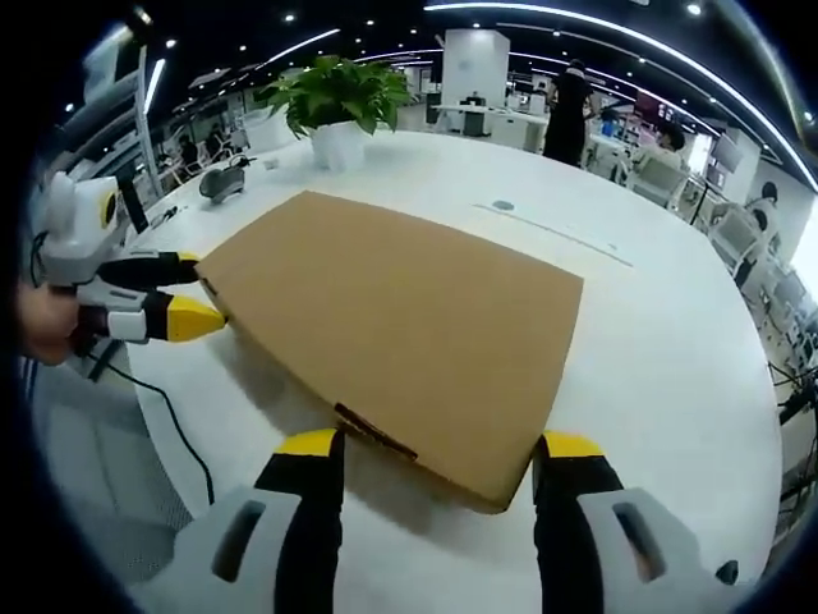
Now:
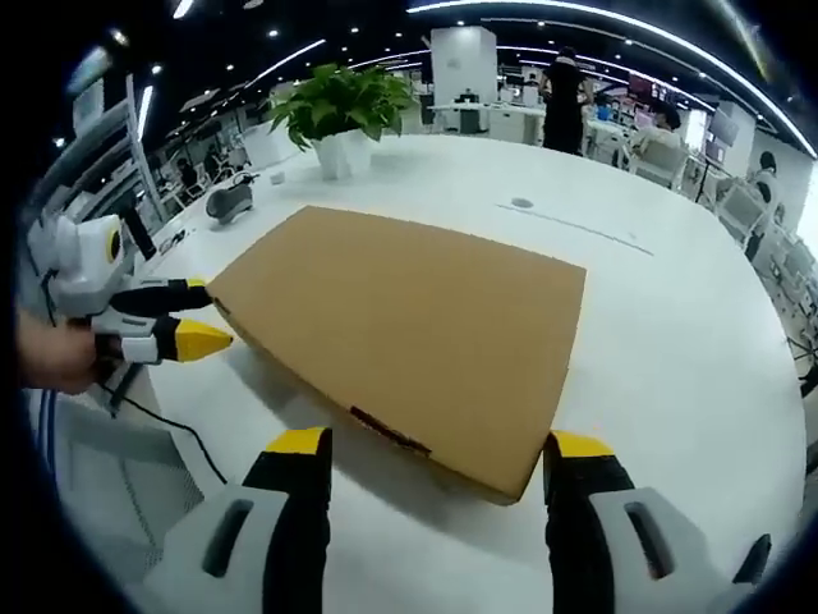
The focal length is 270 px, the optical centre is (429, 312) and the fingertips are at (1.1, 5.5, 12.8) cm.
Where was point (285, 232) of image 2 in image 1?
[282, 215]
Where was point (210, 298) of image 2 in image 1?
[198, 277]
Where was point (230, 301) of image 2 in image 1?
[219, 282]
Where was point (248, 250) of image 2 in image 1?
[243, 229]
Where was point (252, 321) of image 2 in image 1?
[239, 306]
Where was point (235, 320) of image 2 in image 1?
[222, 302]
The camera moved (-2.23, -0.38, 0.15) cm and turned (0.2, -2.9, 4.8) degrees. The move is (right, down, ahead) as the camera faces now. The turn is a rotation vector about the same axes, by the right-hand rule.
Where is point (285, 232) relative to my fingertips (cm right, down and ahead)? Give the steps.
Same point in image 1: (282, 215)
Lens distortion: too large to triangulate
Depth by eye ≈ 22.1 cm
Right of the camera ≈ -13.6 cm
Down from the camera ≈ -7.6 cm
Offset = (right, down, depth) - fingertips = (-13.6, -7.6, 22.1) - (1.1, 5.5, 12.8) = (-14.7, -13.1, 9.3) cm
Would the fingertips close on that exact spot? no
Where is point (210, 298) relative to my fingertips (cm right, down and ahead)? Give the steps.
Same point in image 1: (198, 277)
Lens distortion: too large to triangulate
Depth by eye ≈ 19.8 cm
Right of the camera ≈ -21.4 cm
Down from the camera ≈ -1.3 cm
Offset = (right, down, depth) - fingertips = (-21.4, -1.3, 19.8) - (1.1, 5.5, 12.8) = (-22.5, -6.8, 7.0) cm
Would the fingertips close on that exact spot? no
